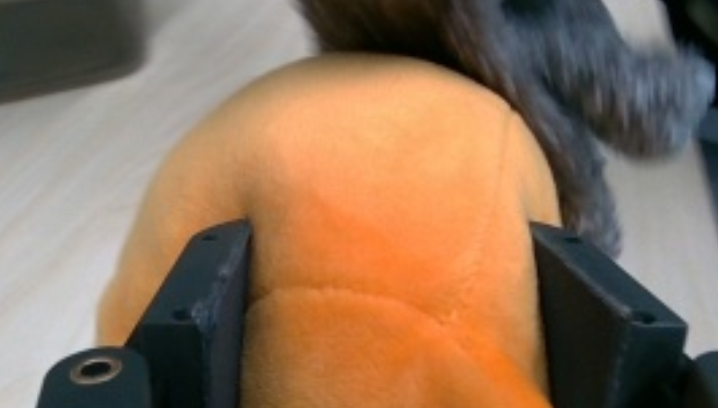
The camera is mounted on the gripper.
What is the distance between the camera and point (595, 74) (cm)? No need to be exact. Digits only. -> 12
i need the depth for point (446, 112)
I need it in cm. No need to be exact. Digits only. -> 11
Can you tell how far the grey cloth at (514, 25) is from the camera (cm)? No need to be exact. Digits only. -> 12
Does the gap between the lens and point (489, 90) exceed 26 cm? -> no
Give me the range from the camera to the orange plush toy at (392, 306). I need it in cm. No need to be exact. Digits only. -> 8
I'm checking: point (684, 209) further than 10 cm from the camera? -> yes
